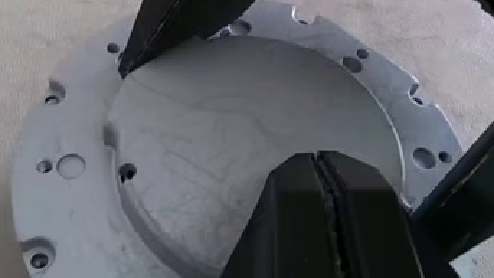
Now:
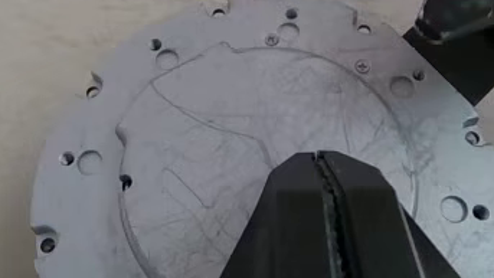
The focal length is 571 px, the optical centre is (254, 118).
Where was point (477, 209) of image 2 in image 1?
moved
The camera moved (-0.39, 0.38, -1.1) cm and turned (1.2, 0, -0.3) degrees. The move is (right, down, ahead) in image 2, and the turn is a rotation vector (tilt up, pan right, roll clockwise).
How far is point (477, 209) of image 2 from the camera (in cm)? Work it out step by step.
Same point in image 1: it moved, so can't triangulate
Depth ≈ 12.2 cm
